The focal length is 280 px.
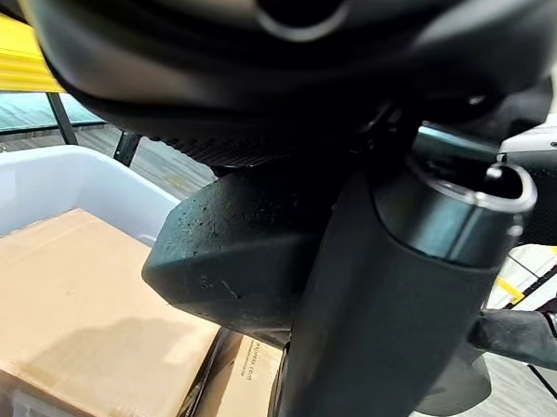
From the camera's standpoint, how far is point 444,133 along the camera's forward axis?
2.17 inches

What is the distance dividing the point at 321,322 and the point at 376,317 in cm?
1.4

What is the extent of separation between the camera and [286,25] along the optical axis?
0.044 m

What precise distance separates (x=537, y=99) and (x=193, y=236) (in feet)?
0.339

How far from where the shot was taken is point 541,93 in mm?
53

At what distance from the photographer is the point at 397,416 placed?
6.9 centimetres

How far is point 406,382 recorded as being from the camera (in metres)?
0.063

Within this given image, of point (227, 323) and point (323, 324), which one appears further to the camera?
point (227, 323)

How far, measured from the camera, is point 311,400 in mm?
74

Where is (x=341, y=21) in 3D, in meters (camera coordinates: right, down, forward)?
(0.009, -0.027, 0.042)

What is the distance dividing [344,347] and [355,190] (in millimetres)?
36

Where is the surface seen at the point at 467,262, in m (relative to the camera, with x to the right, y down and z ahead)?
(0.034, 0.010, 0.048)

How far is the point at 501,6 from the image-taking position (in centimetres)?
3.9

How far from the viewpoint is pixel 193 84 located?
52mm

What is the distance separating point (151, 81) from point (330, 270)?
5.1cm

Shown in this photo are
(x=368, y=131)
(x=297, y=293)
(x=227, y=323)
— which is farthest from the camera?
(x=227, y=323)

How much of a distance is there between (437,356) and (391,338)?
10mm

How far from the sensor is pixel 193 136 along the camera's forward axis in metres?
0.066

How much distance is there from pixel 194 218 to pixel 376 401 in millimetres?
88

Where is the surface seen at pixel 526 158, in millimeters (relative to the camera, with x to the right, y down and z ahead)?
(129, -26, 140)

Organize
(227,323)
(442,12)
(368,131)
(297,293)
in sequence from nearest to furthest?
(442,12)
(368,131)
(297,293)
(227,323)

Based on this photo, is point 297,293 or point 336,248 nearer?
point 336,248

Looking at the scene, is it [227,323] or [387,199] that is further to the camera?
[227,323]
